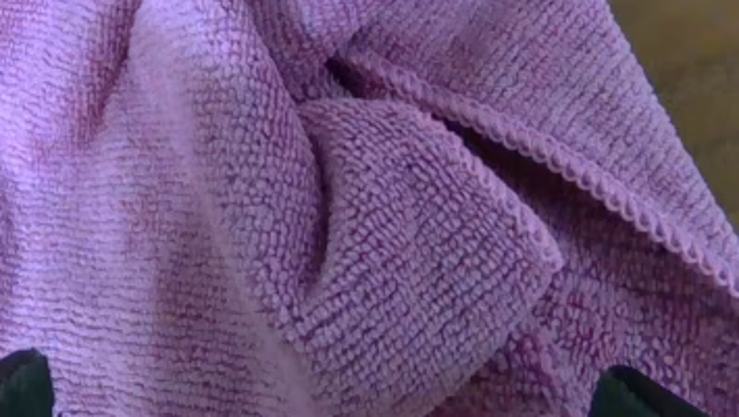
The distance from the gripper fingertips to the cloth at pixel <209, 128> is what? Reply in plain English.
Answer:
The Euclidean distance from the gripper fingertips to the cloth at pixel <209, 128> is 4.8 cm.
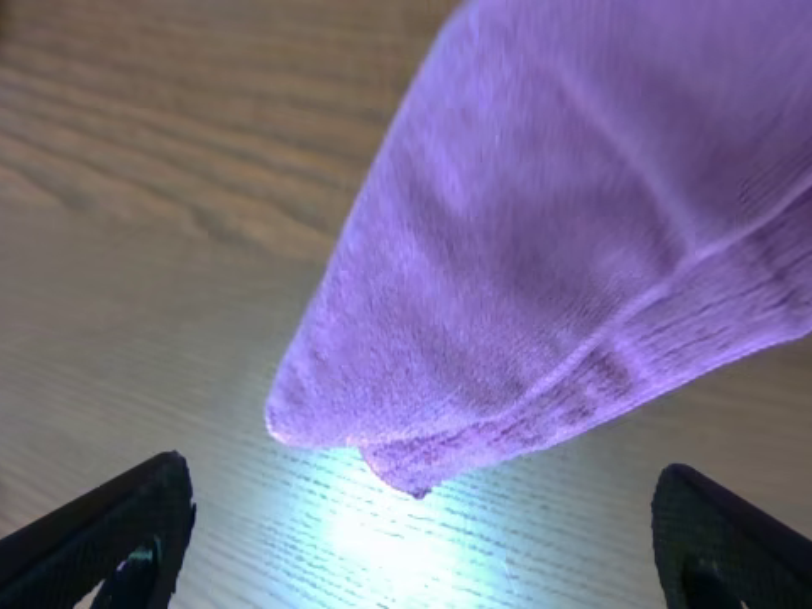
The distance from the gripper fingertips to the cloth at pixel <667, 178> is what? Reply in plain English.
Answer:
The Euclidean distance from the gripper fingertips to the cloth at pixel <667, 178> is 12.4 cm.
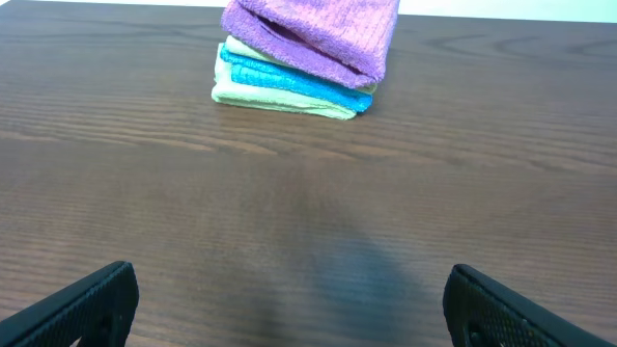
The distance from the gripper fingertips to the blue cloth at pixel <258, 73> is what? Reply in plain English.
Answer:
The Euclidean distance from the gripper fingertips to the blue cloth at pixel <258, 73> is 27.1 cm.
